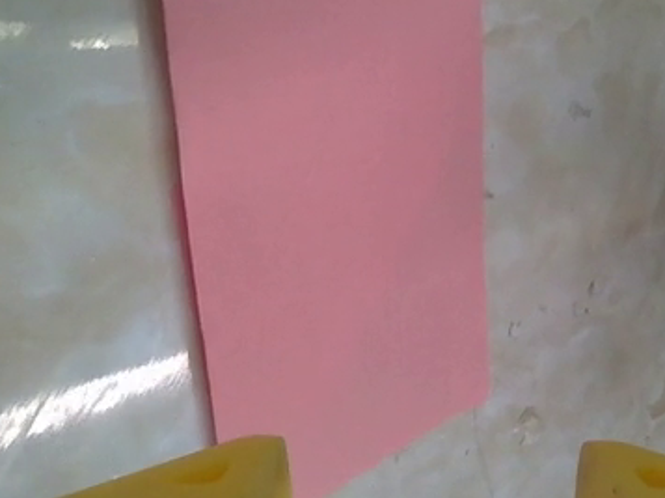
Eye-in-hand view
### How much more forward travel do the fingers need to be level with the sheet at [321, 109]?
Approximately 10.4 centimetres.

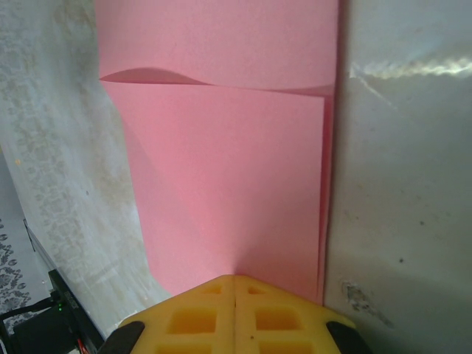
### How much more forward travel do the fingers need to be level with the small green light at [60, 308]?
Approximately 18.2 centimetres.

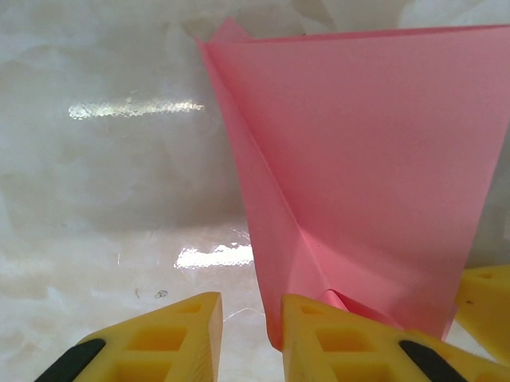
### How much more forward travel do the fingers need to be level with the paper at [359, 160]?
Approximately 4.0 centimetres.

